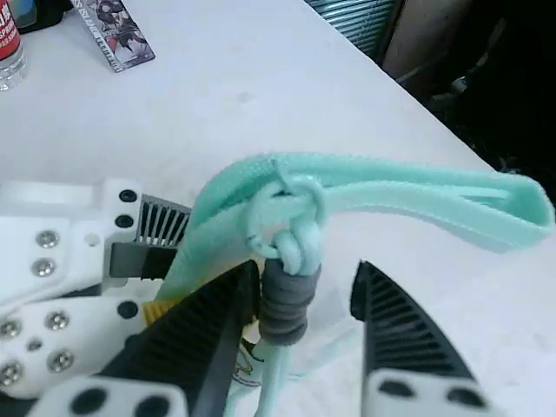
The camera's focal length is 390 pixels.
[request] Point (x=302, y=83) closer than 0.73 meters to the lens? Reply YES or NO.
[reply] YES
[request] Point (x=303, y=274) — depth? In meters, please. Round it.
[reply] Approximately 0.12 meters.
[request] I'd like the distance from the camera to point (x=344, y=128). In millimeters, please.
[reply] Roughly 438 millimeters.
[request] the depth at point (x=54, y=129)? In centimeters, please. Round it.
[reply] About 36 centimeters from the camera.
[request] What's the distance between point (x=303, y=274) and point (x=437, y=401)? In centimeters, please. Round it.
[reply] About 5 centimeters.
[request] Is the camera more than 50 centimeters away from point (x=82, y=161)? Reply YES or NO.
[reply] NO
